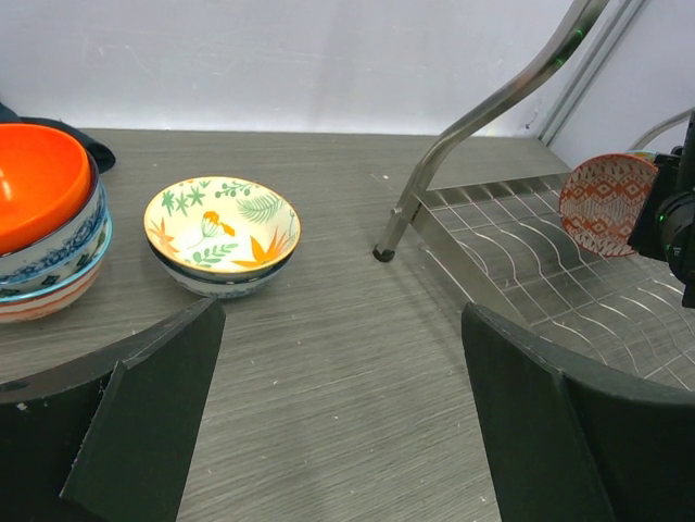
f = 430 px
[request] Quick check: how far is pixel 100,365 from pixel 58,249, in metres? Answer in a sentence.
[reply] My estimate is 0.209 m.
[request] Is pixel 437,491 more in the foreground than pixel 109,89? Yes or no?
[reply] Yes
[request] I want to know how far pixel 58,249 is from the camera. Give it in metres. Tell me briefly.
[reply] Roughly 0.253 m from the viewpoint.
